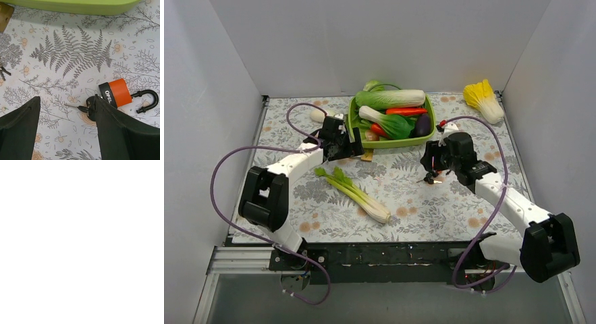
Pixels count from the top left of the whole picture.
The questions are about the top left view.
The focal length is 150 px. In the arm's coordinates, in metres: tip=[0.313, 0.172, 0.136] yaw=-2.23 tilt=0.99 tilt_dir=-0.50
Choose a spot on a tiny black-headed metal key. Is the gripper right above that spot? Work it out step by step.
Tiny black-headed metal key: pixel (88, 104)
Going straight down, the gripper lands at: (83, 97)
Offset right in the image ≈ 0.009 m
Offset up in the image ≈ -0.011 m
Image right, in the arm's axes = (cos(yaw), sin(yaw)) = (cos(-2.23), sin(-2.23)) = (-0.612, -0.790)
Image up, in the arm's axes = (-sin(yaw), cos(yaw)) = (0.790, -0.612)
Move = offset right · image right + offset up · image up = 0.009 · (-0.612, -0.790) + (-0.011) · (0.790, -0.612) = (-0.014, 0.000) m
Goal = tip + move = (0.313, 0.172) + (-0.014, 0.000) = (0.299, 0.172) m
Length of the move = √((-0.014)² + 0.000²) = 0.014 m
Lined up (within 0.02 m)? 0.014 < 0.02, so yes
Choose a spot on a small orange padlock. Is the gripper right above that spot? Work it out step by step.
Small orange padlock: pixel (120, 93)
Going straight down, the gripper lands at: (83, 97)
Offset right in the image ≈ 0.059 m
Offset up in the image ≈ 0.007 m
Image right, in the arm's axes = (cos(yaw), sin(yaw)) = (cos(-2.23), sin(-2.23)) = (-0.612, -0.790)
Image up, in the arm's axes = (-sin(yaw), cos(yaw)) = (0.790, -0.612)
Move = offset right · image right + offset up · image up = 0.059 · (-0.612, -0.790) + 0.007 · (0.790, -0.612) = (-0.031, -0.051) m
Goal = tip + move = (0.313, 0.172) + (-0.031, -0.051) = (0.282, 0.121) m
Length of the move = √((-0.031)² + (-0.051)²) = 0.060 m
Lined up (within 0.02 m)? 0.060 ≥ 0.02, so no
